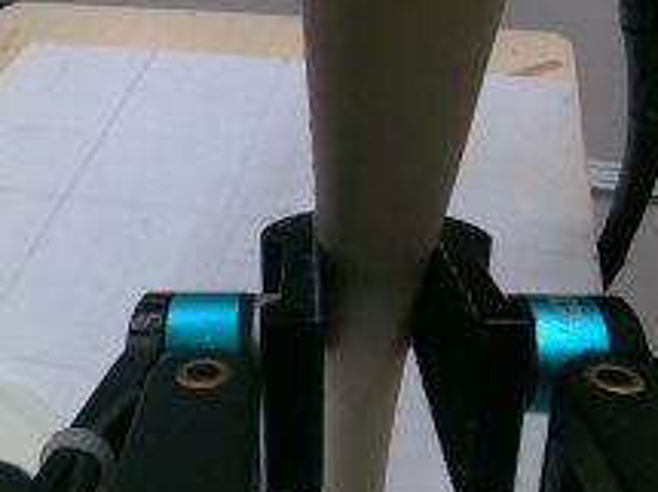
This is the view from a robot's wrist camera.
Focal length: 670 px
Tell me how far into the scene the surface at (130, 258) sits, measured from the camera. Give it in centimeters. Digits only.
44
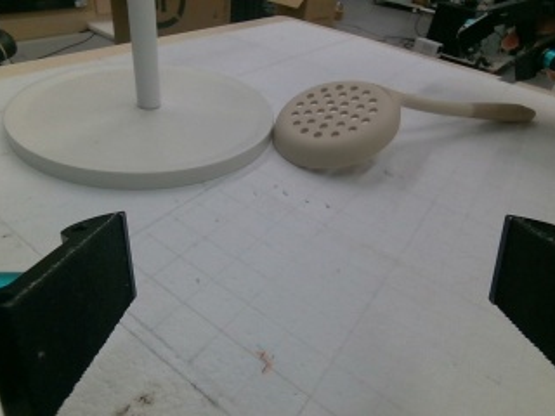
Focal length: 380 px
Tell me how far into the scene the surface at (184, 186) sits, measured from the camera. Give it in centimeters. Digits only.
25
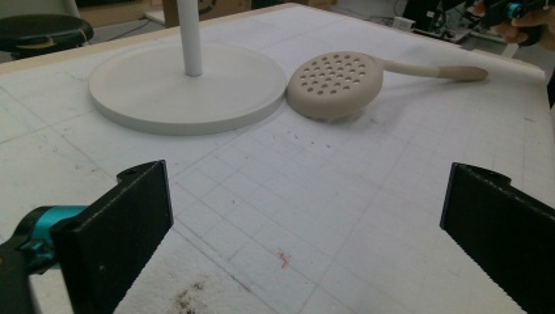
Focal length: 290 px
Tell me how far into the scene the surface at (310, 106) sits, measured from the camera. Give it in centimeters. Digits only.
28
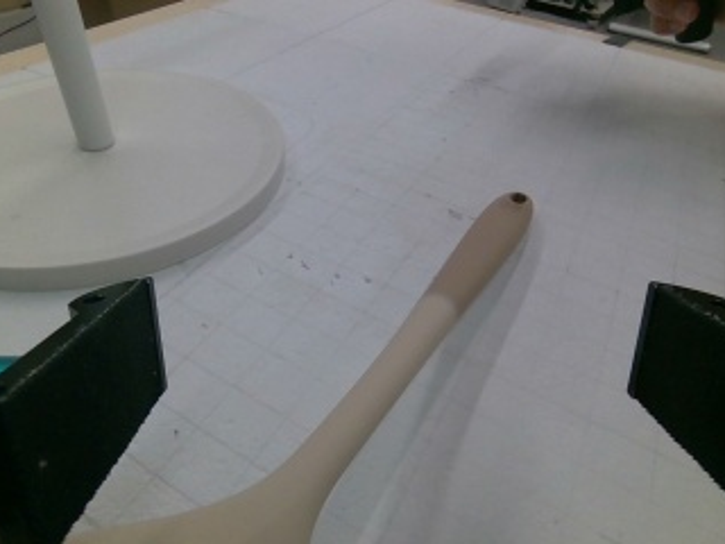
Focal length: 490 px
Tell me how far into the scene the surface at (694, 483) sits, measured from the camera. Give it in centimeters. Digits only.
17
